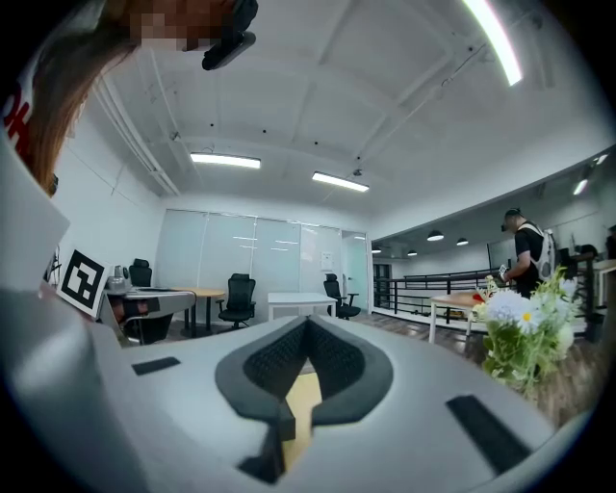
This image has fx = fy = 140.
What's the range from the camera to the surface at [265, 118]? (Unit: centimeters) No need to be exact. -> 200 centimeters
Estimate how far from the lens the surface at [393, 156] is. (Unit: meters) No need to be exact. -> 2.66 meters
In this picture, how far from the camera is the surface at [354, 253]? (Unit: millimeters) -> 3796 millimeters
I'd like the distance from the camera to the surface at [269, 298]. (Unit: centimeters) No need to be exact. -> 206 centimeters
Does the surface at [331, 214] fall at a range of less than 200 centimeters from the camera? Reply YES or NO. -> NO
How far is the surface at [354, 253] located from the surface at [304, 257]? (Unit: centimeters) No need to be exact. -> 144 centimeters
